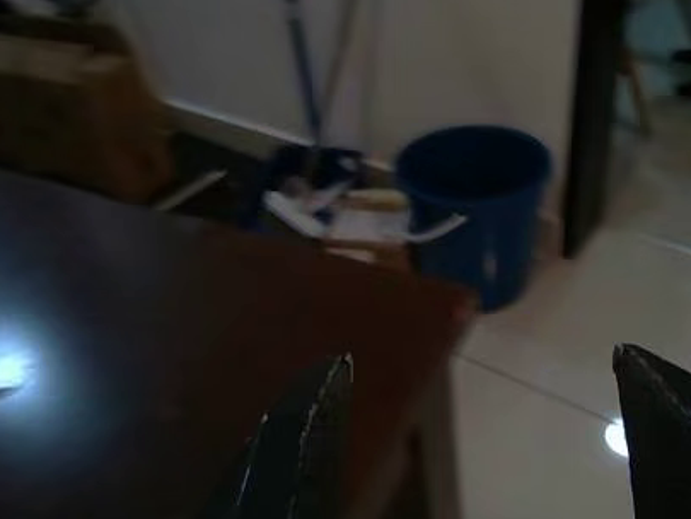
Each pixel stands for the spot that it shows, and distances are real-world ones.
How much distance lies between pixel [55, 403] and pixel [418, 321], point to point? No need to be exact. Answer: 6 inches
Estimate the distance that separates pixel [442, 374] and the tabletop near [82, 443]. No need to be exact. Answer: 6 inches
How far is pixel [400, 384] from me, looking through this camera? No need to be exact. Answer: 11 inches
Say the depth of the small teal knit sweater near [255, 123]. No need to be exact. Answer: not found
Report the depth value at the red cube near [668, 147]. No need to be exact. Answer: not visible
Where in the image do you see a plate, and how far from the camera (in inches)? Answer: no plate in this image
